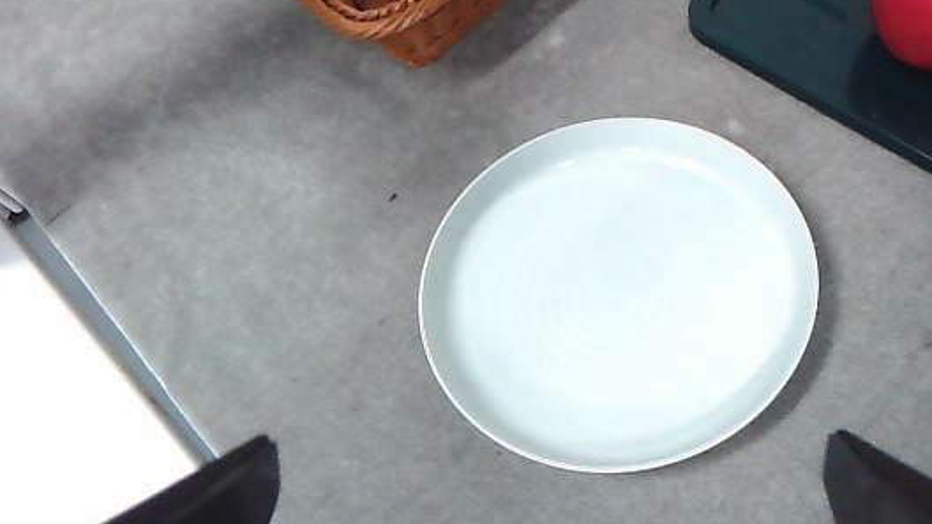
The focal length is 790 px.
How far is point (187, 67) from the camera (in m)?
0.53
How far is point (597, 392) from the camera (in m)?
0.36
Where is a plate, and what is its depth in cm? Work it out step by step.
Position in the image: (620, 279)
Edge pixels: (419, 295), (816, 295)
Apparent span = 816 − 419 = 397 px
Physical span ≈ 18.5 cm
Depth = focal length × physical span / apparent span = 790 × 18.5 / 397 = 36.8 cm
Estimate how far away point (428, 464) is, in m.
0.36
